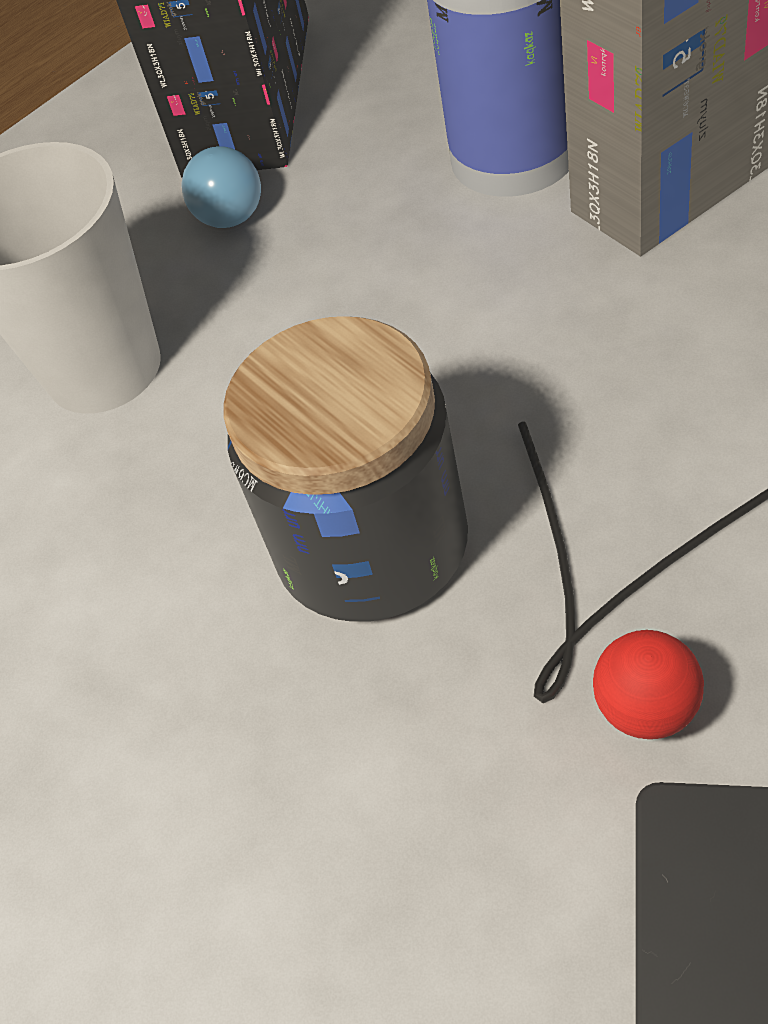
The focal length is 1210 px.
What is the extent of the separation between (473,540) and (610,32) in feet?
0.744

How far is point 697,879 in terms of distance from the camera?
40.7 centimetres

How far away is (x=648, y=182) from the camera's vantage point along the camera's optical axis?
1.870 feet

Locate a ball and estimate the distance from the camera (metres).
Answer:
(221, 187), 0.637 metres

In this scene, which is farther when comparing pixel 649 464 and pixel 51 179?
pixel 51 179

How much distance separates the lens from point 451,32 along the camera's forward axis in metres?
0.580

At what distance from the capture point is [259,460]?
432 mm

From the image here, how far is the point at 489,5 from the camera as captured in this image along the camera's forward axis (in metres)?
0.559

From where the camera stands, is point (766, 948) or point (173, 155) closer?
point (766, 948)

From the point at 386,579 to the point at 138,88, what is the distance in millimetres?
444

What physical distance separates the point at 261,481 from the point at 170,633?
4.15 inches

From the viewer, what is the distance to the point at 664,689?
1.391ft

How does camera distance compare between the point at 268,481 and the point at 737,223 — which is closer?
the point at 268,481

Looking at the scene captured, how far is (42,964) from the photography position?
0.440 metres

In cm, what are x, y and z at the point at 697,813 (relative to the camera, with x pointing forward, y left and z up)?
(42.1, -10.9, -10.5)

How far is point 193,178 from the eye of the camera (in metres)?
0.641

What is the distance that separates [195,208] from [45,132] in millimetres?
171

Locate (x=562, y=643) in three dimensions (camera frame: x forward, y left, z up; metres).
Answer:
(0.482, -0.071, -0.052)
